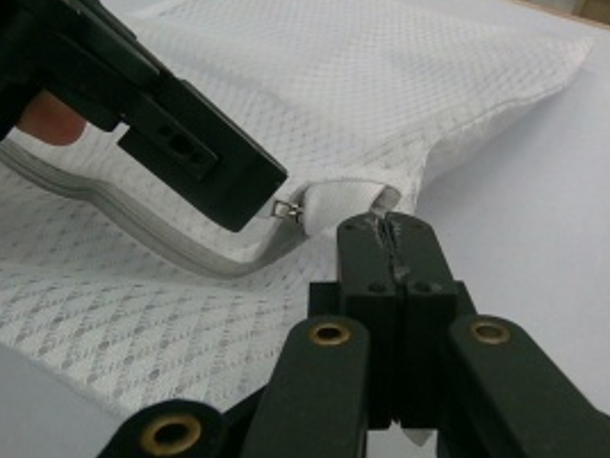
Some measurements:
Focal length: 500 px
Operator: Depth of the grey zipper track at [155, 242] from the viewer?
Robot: 0.194 meters
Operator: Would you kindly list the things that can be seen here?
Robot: There is a white mesh bag with a grey zipper, two black grippers, and part of a person's finger.
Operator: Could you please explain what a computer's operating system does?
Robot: It manages the computer's hardware and lets other programs run on it.
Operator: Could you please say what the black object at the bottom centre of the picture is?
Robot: It is a black gripper with its jaws closed and brass-coloured rings at its joints.
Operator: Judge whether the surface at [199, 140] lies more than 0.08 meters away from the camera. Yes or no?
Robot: Yes
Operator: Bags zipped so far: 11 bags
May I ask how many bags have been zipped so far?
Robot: So far, 11 bags have been zipped.
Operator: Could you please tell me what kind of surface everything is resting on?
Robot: A plain, pale, smooth surface.
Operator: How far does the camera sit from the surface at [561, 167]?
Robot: 0.242 meters
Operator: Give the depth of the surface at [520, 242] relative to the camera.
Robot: 0.200 meters
